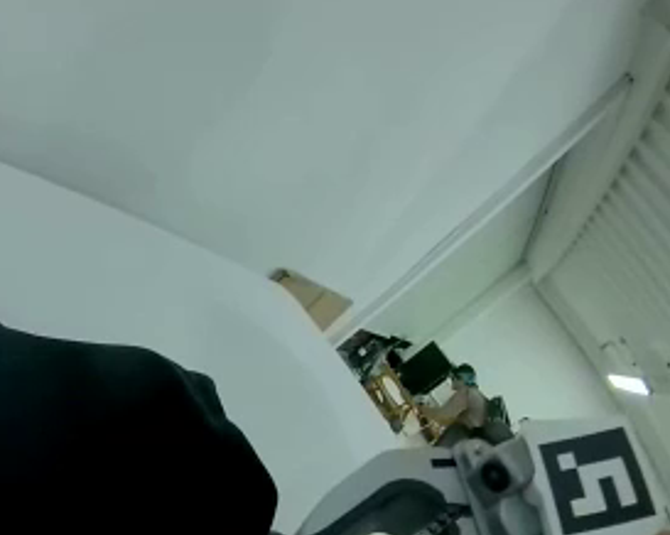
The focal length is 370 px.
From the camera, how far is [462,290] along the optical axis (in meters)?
3.815

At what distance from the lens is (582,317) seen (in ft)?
14.166

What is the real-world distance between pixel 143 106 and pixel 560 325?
499.1 centimetres

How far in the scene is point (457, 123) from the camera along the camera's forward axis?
3.423ft

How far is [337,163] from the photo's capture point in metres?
0.837

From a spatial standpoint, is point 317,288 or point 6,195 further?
point 317,288

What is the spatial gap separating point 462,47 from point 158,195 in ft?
2.339

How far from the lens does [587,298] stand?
3989mm

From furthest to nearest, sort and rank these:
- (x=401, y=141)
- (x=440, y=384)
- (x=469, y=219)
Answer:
(x=440, y=384) > (x=469, y=219) > (x=401, y=141)

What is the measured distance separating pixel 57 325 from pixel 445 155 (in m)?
1.131

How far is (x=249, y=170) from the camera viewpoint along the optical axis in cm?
67.5

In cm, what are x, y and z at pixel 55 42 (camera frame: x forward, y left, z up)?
(31.8, 28.0, 26.4)

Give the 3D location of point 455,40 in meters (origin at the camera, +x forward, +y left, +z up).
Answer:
(0.774, -0.264, 0.485)

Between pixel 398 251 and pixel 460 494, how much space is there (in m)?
1.342

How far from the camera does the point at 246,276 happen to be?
0.603 meters

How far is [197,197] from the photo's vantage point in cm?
63.3

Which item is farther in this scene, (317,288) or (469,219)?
(469,219)

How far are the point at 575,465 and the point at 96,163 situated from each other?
58.6 cm

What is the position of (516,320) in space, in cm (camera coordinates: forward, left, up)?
(441.2, -220.4, -56.1)

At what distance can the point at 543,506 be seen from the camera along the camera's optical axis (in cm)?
15.5

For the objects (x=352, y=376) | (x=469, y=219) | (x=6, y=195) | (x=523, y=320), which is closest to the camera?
(x=6, y=195)

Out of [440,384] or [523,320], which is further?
[523,320]

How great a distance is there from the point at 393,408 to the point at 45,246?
252.6 cm
